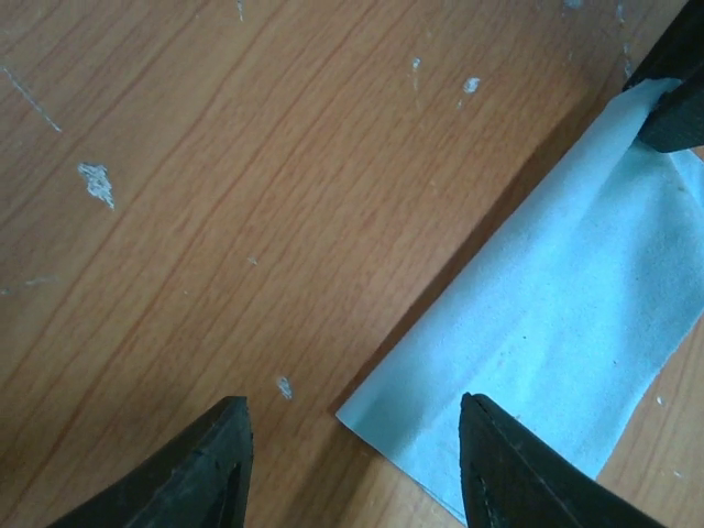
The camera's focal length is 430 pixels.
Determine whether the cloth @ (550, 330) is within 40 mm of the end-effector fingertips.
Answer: no
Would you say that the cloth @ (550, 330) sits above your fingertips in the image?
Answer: yes
